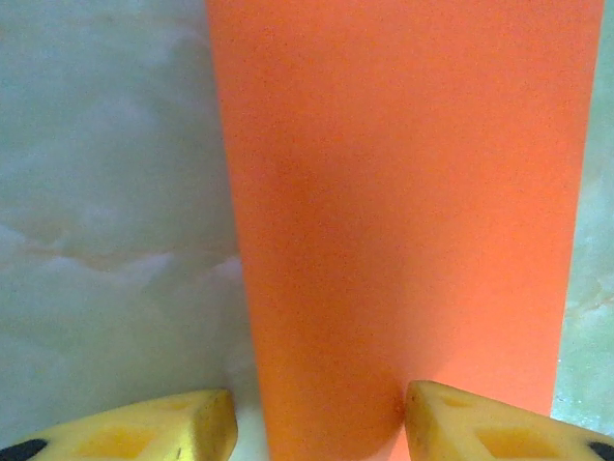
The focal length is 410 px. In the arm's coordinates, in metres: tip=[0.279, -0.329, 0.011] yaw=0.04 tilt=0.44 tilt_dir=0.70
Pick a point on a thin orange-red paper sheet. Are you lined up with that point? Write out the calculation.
Thin orange-red paper sheet: pixel (404, 135)
Spot straight below the gripper: (313, 375)
Error right in the image ~ 0.020 m
Error up in the image ~ 0.054 m
Image right, in the arm's axes = (cos(yaw), sin(yaw)) = (cos(0.04), sin(0.04)) = (0.999, 0.040)
Image up, in the arm's axes = (-sin(yaw), cos(yaw)) = (-0.040, 0.999)
Move = error right * image right + error up * image up = 0.020 * (0.999, 0.040) + 0.054 * (-0.040, 0.999) = (0.018, 0.055) m
Goal = tip + move = (0.279, -0.329) + (0.018, 0.055) = (0.297, -0.274) m
Length of the move = sqrt(0.018**2 + 0.055**2) = 0.058 m
Lined up (within 0.02 m)? 0.058 >= 0.02, so no
